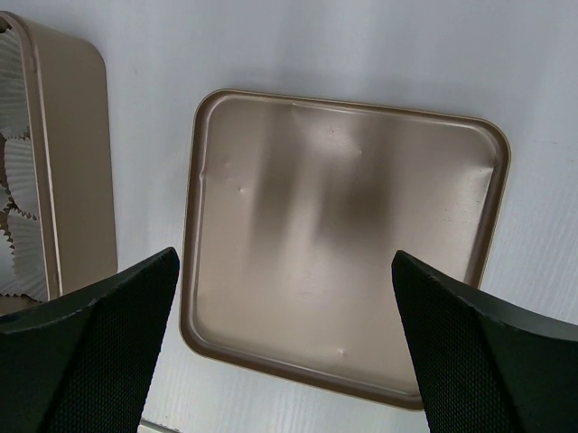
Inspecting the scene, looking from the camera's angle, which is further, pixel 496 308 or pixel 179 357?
pixel 179 357

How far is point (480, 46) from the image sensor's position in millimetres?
190

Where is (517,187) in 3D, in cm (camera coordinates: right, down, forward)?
(12.9, -1.6, 19.9)

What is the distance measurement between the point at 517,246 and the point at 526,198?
0.093 ft

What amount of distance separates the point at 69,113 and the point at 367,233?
197 millimetres

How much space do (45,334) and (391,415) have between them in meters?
0.238

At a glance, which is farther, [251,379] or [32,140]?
[251,379]

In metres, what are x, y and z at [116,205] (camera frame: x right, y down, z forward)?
(-0.127, -0.008, 0.258)

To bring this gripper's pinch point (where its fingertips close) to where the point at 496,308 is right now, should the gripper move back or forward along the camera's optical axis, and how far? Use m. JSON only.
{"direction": "back", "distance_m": 0.062}

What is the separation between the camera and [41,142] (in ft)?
0.653

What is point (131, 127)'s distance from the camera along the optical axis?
0.802 ft

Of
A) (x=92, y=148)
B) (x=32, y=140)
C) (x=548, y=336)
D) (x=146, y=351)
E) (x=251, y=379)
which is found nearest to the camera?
(x=548, y=336)

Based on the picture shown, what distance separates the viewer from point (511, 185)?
0.654ft

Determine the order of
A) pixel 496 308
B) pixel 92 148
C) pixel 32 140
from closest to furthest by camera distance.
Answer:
pixel 496 308 < pixel 32 140 < pixel 92 148

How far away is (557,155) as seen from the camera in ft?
0.629

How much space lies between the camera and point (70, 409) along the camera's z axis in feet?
0.257

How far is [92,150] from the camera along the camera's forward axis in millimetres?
234

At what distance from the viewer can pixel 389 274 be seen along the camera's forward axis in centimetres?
22.3

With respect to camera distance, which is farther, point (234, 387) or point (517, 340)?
point (234, 387)

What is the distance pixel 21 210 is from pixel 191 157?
0.128m

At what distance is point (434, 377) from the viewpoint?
0.107 metres

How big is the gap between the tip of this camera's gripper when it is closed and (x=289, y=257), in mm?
87

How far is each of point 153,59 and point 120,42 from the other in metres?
0.027

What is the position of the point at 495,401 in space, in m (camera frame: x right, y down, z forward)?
(0.044, 0.040, 0.076)

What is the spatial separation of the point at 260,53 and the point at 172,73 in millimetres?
61

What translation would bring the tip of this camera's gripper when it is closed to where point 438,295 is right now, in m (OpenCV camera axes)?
(0.047, 0.006, -0.045)

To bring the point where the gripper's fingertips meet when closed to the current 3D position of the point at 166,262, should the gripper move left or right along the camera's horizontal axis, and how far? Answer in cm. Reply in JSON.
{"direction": "left", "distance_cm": 4.5}
